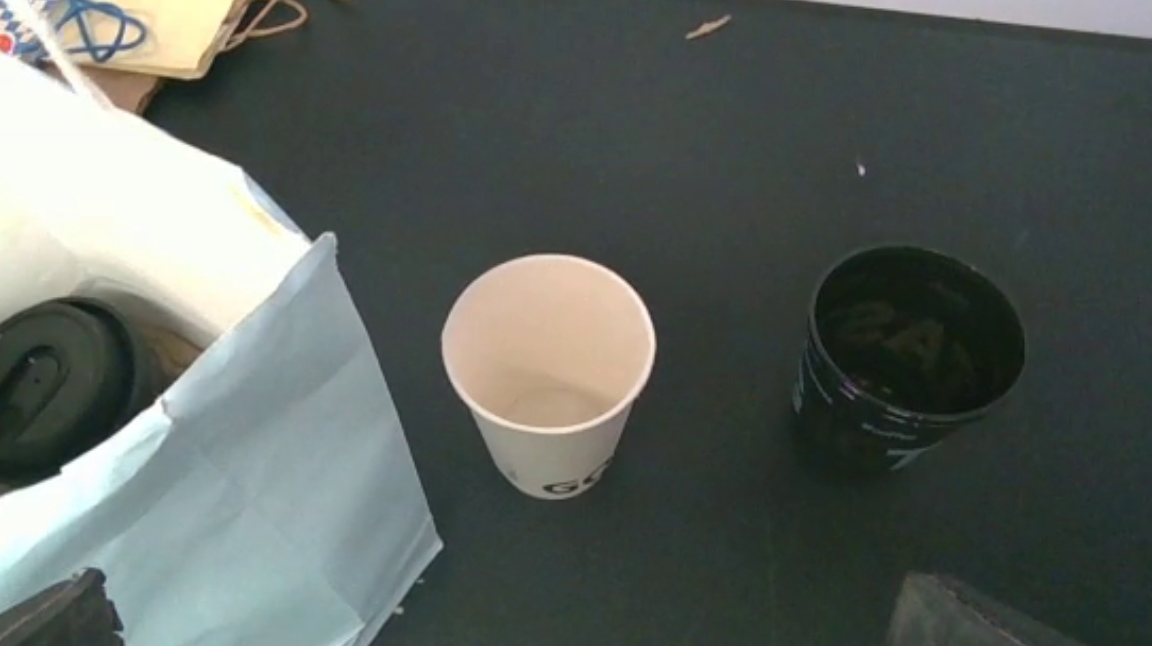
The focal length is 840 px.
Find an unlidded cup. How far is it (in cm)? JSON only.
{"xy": [917, 347], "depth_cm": 39.6}
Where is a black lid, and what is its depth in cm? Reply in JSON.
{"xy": [47, 385], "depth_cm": 35.0}
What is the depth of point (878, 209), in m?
0.504
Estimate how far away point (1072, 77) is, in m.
0.547
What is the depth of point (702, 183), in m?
0.526
